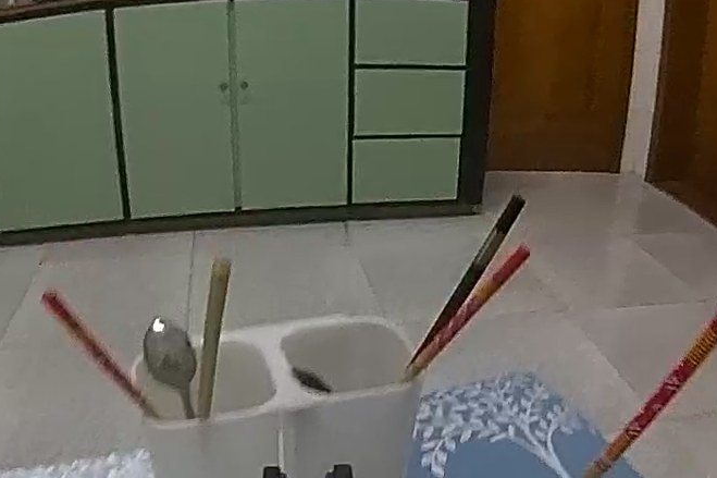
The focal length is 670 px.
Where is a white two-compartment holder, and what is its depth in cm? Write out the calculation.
Position in the image: (270, 419)
Edges: (150, 452), (414, 415)
Size in the image = √((414 − 150)² + (452 − 415)²) = 267 px
Physical size ≈ 13.8 cm
Depth = focal length × physical size ÷ size in the image = 670 × 13.8 ÷ 267 = 34.6 cm
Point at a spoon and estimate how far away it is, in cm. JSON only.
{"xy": [168, 345], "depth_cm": 35.9}
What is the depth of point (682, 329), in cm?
159.9
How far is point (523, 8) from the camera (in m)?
2.444
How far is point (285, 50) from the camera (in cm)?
192.5
